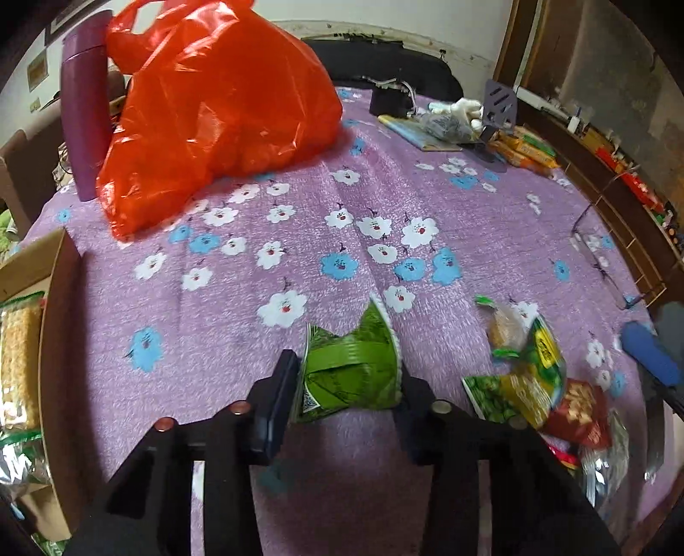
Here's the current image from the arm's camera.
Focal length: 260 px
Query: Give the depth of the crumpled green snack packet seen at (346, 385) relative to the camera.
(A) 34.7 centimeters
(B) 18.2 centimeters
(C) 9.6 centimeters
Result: C
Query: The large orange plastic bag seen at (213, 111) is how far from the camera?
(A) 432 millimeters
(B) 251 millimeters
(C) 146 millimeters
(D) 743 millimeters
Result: C
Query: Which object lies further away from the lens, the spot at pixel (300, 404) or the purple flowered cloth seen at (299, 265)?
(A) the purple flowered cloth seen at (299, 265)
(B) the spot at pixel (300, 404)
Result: A
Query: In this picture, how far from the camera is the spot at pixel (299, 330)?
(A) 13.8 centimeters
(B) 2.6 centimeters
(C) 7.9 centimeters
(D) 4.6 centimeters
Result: A
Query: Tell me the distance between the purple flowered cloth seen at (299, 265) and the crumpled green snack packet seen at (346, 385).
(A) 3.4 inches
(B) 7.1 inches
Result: A
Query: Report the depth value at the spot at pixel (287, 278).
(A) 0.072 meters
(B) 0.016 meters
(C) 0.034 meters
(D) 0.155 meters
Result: D
